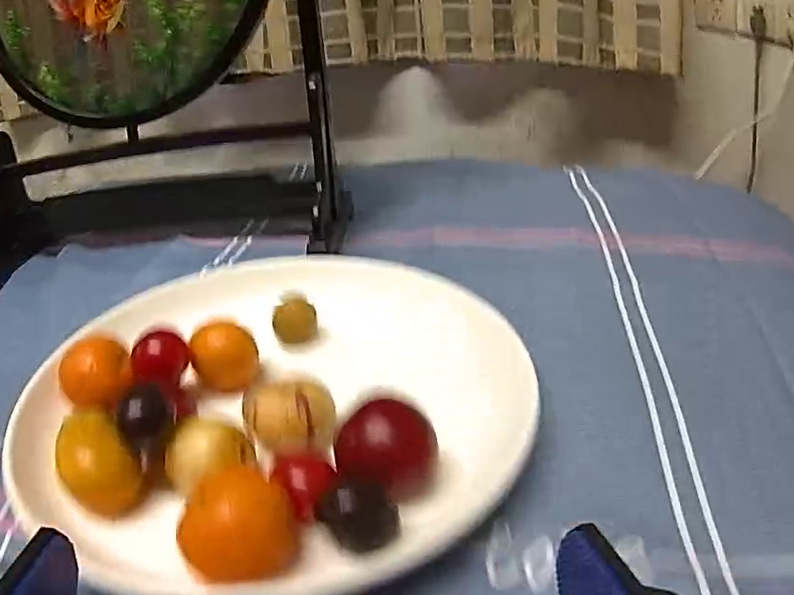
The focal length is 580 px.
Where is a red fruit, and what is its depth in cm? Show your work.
Location: (387, 442)
Opposite edges: (341, 425), (435, 465)
Size in pixels = √((435 - 341)² + (465 - 425)²) = 102 px
Physical size ≈ 3.9 cm
Distance from the camera = focal length · physical size / size in pixels = 580 · 3.9 / 102 = 22.2 cm
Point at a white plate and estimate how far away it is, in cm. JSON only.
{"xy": [398, 328], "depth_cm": 32.5}
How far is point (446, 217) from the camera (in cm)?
46.4
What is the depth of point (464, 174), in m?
0.555
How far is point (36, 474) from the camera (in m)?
0.241
